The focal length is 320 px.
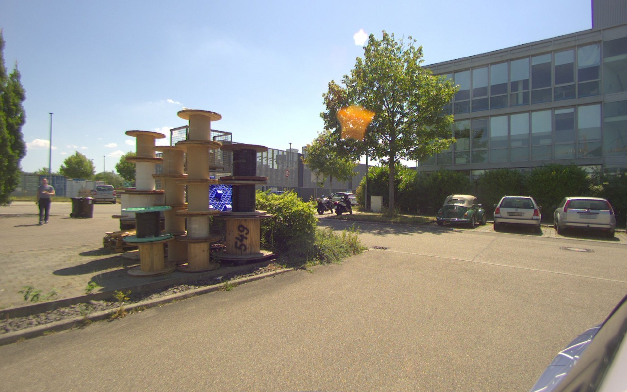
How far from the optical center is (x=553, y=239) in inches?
447

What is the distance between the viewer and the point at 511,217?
43.5 feet

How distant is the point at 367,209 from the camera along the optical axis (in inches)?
914

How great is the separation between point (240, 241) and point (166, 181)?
6.08ft

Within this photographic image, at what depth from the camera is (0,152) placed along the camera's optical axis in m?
14.2

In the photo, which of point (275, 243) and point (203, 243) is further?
point (275, 243)

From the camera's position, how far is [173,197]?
646cm

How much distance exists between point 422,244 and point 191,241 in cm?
675

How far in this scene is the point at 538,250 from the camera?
9.03 metres

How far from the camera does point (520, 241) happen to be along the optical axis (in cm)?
1074

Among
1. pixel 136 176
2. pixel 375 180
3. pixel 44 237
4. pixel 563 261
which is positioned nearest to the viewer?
pixel 136 176

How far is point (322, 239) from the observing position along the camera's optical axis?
7598mm

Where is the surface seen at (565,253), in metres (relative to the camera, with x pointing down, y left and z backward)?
(1.57, -6.86, -8.70)

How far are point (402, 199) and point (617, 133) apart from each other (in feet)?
44.7

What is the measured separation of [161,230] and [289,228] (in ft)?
9.01

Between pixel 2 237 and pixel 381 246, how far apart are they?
35.7 ft

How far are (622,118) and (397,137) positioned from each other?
13.1 metres

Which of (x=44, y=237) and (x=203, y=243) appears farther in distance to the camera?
(x=44, y=237)

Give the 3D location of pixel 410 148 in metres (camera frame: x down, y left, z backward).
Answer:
(-2.52, -6.02, -19.22)

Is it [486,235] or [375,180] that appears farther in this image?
[375,180]

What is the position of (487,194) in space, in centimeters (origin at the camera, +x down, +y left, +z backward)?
(12, -1096, -1992)

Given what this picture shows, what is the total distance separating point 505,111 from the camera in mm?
22211

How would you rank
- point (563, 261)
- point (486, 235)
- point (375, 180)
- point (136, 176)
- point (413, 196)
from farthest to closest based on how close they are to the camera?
point (375, 180) > point (413, 196) > point (486, 235) > point (563, 261) > point (136, 176)
